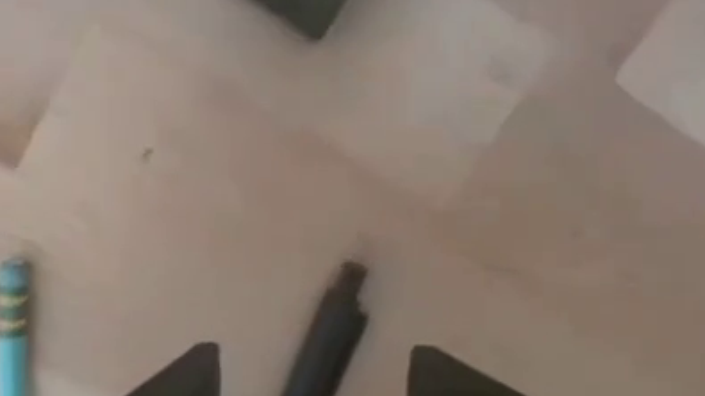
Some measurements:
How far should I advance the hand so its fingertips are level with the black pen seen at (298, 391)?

Roughly 1.4 in

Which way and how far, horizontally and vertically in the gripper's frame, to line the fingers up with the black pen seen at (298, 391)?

0.1 in to the left, 1.0 in down

